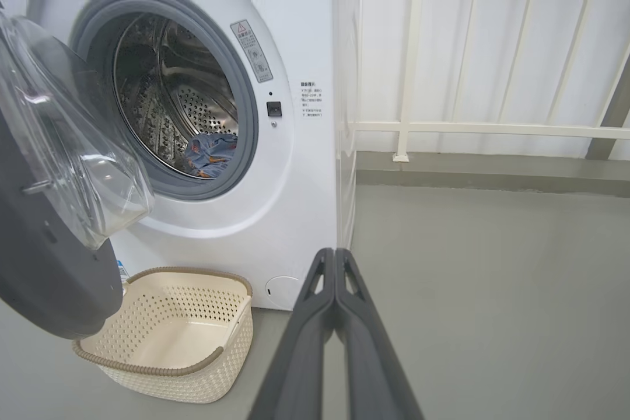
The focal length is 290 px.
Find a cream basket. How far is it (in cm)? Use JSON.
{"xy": [174, 343], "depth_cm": 58.9}
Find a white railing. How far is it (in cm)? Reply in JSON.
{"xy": [506, 128], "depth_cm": 101.1}
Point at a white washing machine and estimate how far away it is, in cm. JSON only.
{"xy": [296, 192], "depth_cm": 46.3}
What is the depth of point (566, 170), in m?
0.976
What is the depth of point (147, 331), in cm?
59.6
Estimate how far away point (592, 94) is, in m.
0.932
